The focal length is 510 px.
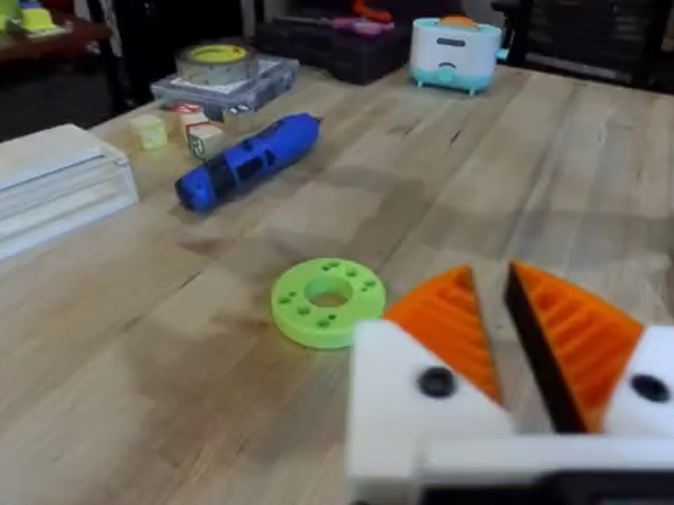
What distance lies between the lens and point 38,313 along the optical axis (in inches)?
16.04

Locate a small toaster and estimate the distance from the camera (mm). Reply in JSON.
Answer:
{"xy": [457, 54], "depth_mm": 760}

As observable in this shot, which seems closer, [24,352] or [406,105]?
[24,352]

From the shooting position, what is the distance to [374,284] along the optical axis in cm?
40.8

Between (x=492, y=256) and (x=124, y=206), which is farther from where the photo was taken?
(x=124, y=206)

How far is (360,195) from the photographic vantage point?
1.804ft

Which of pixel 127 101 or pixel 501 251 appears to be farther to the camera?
pixel 127 101

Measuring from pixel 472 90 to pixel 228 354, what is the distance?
1.968ft

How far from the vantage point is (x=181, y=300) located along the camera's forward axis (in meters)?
0.418

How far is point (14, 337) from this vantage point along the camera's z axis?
387 millimetres

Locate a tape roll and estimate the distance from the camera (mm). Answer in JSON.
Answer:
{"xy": [215, 59], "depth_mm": 717}

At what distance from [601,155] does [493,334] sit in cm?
37.9

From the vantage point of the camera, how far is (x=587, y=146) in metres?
0.652

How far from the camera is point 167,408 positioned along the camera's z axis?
1.102 ft

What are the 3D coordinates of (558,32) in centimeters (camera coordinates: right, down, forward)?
(72.1, -71.6, 163.4)

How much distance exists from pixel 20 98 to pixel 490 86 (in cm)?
298.0

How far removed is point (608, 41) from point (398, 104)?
3.961ft

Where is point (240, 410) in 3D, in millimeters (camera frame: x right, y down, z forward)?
(-62, 102, 334)

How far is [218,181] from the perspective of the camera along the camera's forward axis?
51.5 cm
